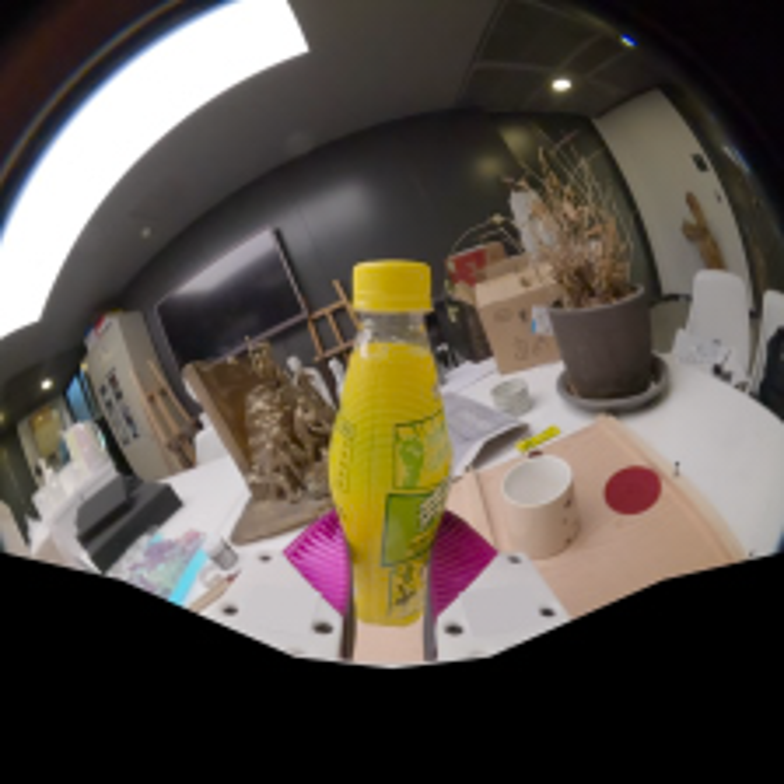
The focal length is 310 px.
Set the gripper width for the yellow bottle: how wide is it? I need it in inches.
1.6 inches

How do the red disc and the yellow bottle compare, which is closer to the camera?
the yellow bottle

